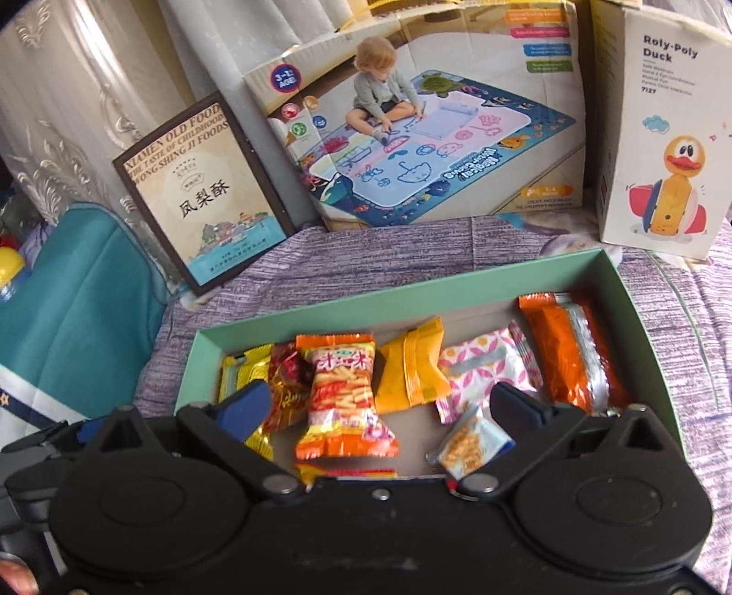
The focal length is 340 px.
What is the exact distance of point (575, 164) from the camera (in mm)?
287

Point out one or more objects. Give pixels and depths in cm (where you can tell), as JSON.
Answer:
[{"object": "pink patterned packet", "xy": [485, 371], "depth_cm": 24.4}, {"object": "orange-yellow packet", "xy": [412, 366], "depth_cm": 24.9}, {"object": "orange packet", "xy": [567, 348], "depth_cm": 22.1}, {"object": "chip packet", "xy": [343, 394], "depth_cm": 23.2}, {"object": "Roly-Poly Duck box", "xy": [664, 124]}]

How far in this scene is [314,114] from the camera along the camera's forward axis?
291 mm

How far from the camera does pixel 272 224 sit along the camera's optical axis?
16.42 inches

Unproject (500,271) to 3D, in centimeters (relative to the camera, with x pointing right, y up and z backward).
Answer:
(9.1, 2.3, -24.6)

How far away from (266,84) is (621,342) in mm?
376

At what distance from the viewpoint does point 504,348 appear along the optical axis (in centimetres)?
24.8

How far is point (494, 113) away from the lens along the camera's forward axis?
26.4 cm

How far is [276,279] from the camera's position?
1.334ft

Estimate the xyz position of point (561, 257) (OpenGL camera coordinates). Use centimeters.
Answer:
(13.8, 3.3, -23.1)

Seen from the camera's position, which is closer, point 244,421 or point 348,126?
point 244,421

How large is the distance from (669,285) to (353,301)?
0.30m

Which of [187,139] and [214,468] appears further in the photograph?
[187,139]

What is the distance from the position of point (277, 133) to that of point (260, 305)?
197 mm

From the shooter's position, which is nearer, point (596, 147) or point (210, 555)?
point (210, 555)

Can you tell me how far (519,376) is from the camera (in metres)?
0.23

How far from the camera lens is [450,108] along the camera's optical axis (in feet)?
0.88

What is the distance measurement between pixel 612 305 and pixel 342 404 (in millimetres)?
215
